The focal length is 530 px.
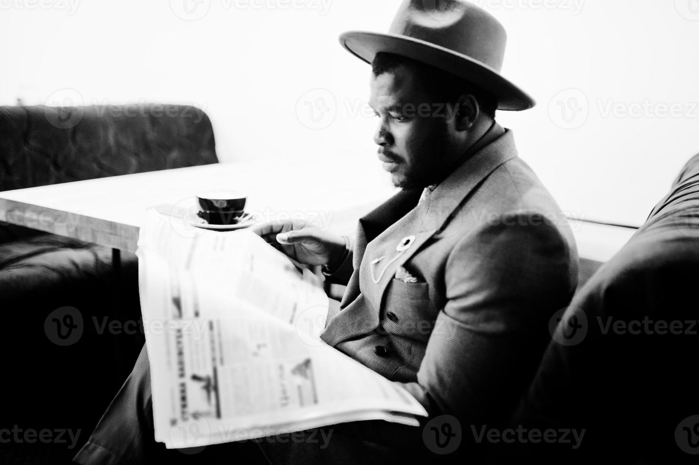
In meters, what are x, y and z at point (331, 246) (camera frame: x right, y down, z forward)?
(-0.04, 0.03, 1.16)

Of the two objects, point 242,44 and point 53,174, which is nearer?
point 53,174

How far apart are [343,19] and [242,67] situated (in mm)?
661

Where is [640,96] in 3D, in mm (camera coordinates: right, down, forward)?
(1030, -482, 1860)

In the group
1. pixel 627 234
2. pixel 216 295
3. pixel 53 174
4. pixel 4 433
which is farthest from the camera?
pixel 53 174

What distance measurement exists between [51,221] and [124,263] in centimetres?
69

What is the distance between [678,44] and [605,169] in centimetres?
47

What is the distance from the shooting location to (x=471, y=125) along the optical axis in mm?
842

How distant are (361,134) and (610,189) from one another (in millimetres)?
1427

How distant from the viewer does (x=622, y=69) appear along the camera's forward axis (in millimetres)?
1897

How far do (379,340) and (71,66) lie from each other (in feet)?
7.60

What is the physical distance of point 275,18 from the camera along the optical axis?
3.04 m

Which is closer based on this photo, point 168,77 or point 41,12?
point 41,12

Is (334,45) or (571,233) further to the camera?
(334,45)

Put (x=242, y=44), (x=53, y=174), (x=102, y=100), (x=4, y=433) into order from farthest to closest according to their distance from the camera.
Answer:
(x=242, y=44)
(x=102, y=100)
(x=53, y=174)
(x=4, y=433)

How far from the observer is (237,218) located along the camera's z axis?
1.23 meters

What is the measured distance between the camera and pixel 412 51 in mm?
809

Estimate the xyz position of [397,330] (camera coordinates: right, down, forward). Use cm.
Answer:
(8, 15, 83)

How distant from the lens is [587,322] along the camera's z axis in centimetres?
58

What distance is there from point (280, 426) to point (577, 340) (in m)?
0.36

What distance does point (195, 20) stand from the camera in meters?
2.94

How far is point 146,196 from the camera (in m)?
1.50

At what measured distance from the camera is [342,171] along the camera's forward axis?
85.0 inches
